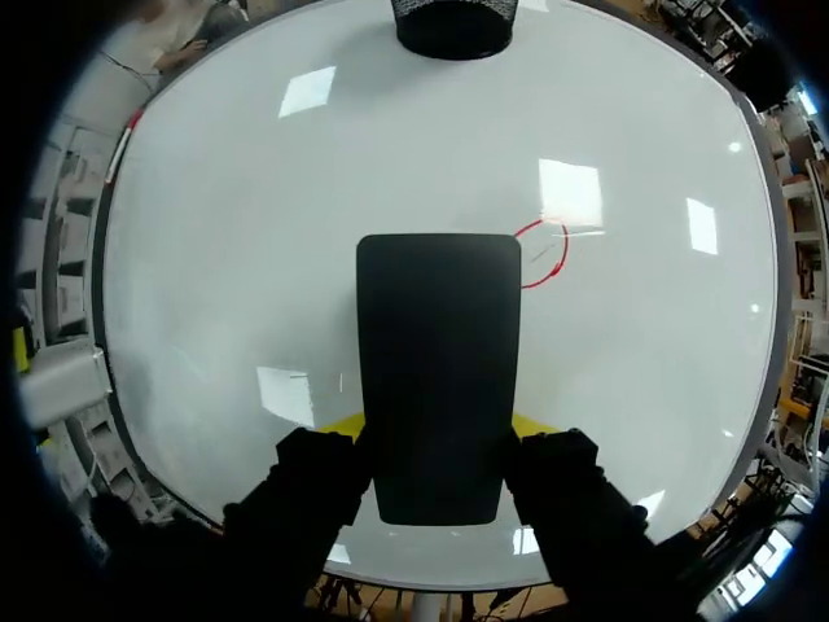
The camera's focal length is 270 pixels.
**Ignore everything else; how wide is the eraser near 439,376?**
That'd be about 4.9cm.

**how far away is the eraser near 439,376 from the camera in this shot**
Its depth is about 8.3cm.

